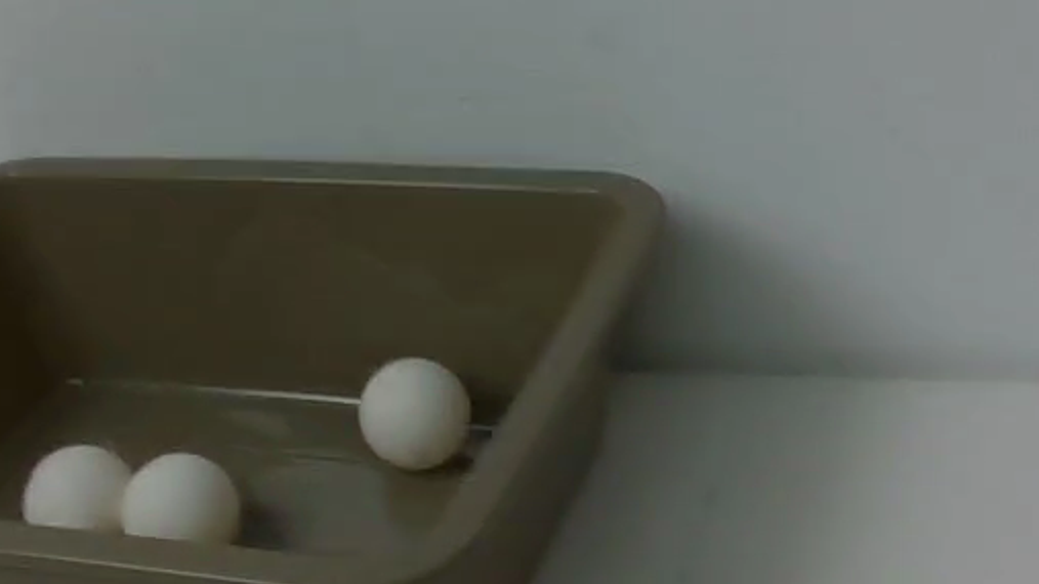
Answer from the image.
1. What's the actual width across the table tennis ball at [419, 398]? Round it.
4 centimetres.
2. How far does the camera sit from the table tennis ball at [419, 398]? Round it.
65 centimetres.
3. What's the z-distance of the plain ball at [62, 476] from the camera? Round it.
65 centimetres.
